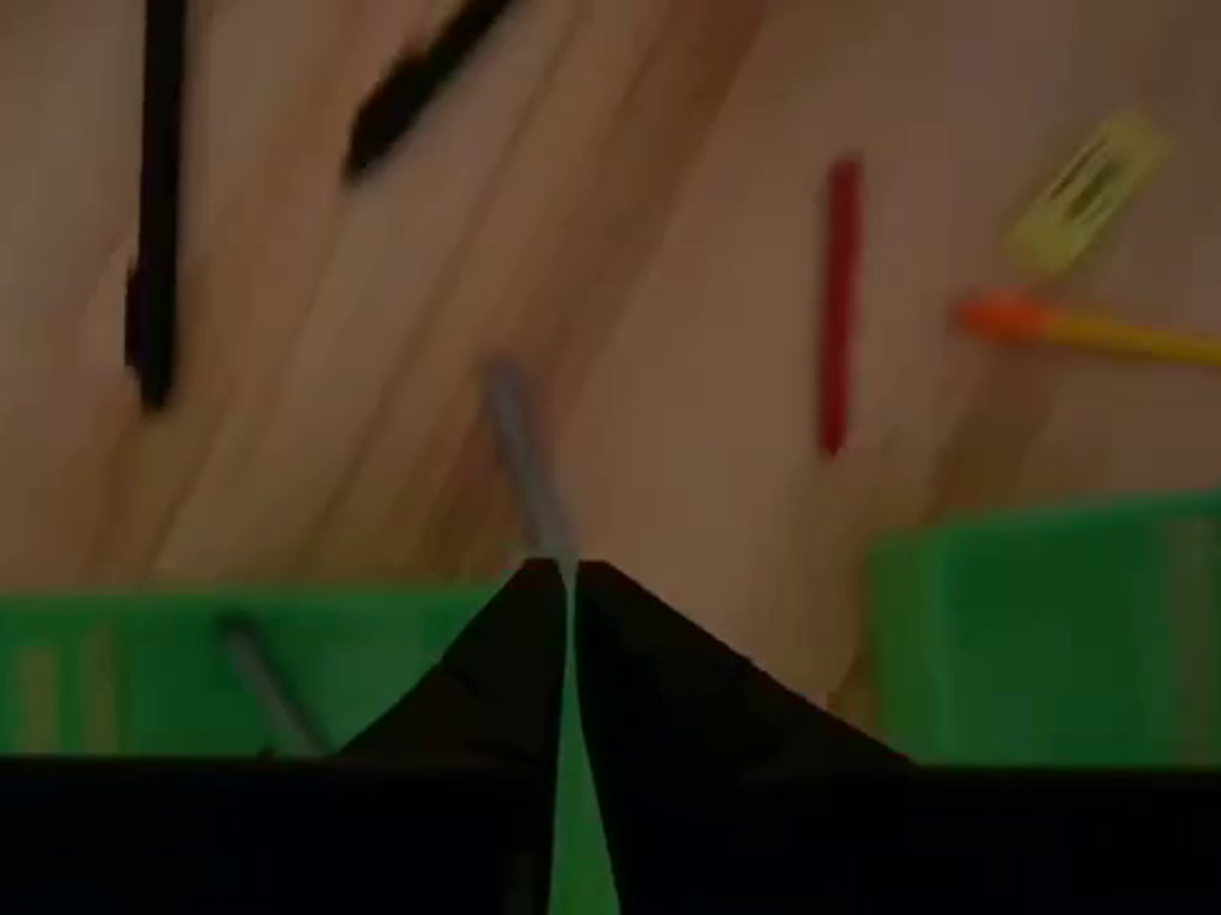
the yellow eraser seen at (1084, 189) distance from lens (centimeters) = 24.5
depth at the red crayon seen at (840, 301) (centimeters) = 24.5
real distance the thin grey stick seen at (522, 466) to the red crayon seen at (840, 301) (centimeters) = 10.7
